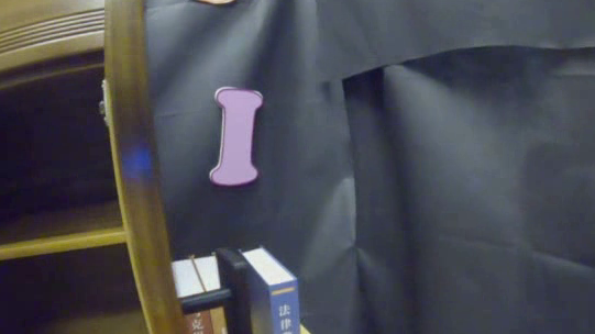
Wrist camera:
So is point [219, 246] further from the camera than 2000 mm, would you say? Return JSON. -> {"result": false}
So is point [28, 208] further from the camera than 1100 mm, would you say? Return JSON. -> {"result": false}
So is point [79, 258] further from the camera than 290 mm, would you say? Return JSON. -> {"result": true}
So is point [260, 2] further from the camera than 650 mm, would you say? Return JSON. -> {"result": true}
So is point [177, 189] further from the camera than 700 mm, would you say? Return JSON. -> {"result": true}
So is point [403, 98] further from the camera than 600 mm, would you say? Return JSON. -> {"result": true}
